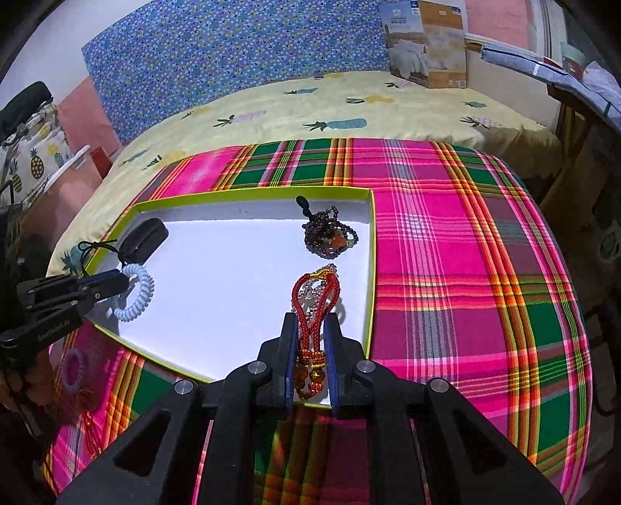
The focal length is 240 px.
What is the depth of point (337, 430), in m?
0.103
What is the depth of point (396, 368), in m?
0.119
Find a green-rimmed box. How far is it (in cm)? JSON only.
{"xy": [227, 267], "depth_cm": 18.6}
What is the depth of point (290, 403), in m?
0.067
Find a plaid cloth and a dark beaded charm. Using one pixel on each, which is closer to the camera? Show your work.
Plaid cloth: pixel (475, 297), depth ~ 13.6 cm
Dark beaded charm: pixel (326, 239), depth ~ 17.1 cm
Compare the depths: 13.6 < 17.1
Closer: plaid cloth
